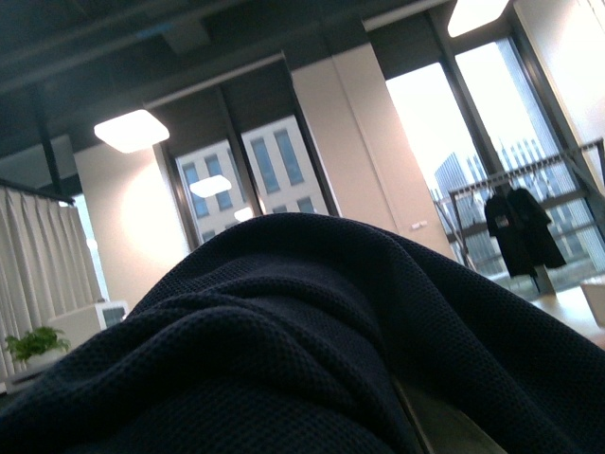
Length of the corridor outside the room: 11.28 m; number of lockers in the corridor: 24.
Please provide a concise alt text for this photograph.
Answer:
A dark knitted fabric fills the foreground of a room with tall windows and lit ceiling lamps.
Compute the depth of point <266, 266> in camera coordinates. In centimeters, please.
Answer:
8.6 cm
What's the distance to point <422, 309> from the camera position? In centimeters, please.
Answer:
7.8 cm
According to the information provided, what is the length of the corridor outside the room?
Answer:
11.28 m
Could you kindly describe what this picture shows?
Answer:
The picture shows a low-angle indoor view in which a dark, textured fabric is draped in the foreground, with tall windows, a garment hanging from a rack, pale curtains and a green plant behind it.
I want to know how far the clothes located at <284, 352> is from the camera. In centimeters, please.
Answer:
6.4 cm
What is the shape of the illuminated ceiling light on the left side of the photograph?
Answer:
Rectangular with rounded corners
